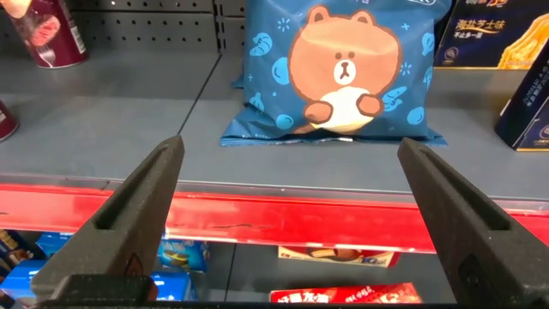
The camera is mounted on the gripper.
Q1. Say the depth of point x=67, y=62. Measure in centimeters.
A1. 40.5 centimeters.

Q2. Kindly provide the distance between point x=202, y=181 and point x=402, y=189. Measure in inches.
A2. 6.4 inches.

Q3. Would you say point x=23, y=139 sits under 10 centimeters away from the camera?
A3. No.

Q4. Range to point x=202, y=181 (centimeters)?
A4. 23.2 centimeters.

